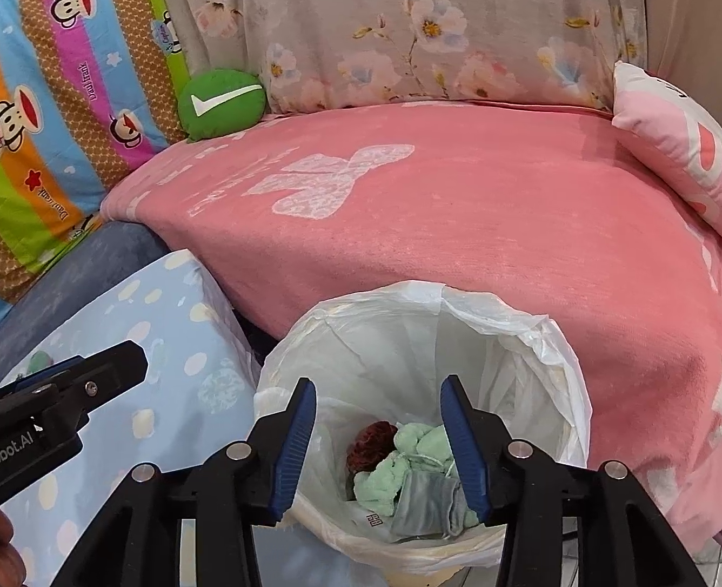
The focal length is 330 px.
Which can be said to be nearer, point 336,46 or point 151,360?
point 151,360

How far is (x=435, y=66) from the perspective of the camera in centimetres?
73.8

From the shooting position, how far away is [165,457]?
23.8 cm

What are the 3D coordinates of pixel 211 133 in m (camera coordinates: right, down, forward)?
(-0.569, -0.603, 1.075)

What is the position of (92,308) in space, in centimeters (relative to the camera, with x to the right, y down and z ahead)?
(-48.9, 2.2, 46.2)

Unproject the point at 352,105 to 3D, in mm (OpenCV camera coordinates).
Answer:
(-35, -613, 974)

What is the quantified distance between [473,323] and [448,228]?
0.399 ft

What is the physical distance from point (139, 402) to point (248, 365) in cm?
14.0

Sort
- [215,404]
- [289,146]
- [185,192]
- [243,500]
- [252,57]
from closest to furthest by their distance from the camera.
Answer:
[243,500], [215,404], [185,192], [289,146], [252,57]

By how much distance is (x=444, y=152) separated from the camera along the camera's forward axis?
50.7 centimetres

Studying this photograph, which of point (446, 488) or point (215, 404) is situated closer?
point (215, 404)

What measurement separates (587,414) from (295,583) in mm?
230

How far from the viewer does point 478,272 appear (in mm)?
294

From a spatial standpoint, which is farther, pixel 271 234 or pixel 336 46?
pixel 336 46

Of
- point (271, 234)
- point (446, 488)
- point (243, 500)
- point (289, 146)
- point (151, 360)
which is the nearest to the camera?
point (243, 500)

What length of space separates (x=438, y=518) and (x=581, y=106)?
35.15 inches

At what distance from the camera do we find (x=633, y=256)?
0.26 meters

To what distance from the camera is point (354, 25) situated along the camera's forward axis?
0.73m

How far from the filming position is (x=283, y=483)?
0.07 metres

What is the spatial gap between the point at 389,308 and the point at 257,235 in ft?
0.74

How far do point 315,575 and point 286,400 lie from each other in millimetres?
143

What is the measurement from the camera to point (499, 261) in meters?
0.29

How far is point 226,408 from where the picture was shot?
272mm
